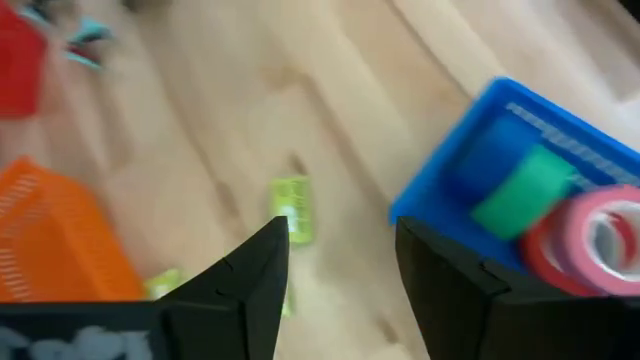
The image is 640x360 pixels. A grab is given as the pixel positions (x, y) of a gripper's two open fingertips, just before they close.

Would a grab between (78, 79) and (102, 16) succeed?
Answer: Yes

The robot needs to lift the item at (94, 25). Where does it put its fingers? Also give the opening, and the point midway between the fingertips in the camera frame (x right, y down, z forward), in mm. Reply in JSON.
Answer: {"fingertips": [[75, 72], [112, 21]], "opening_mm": 64, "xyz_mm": [-230, -136, 328]}

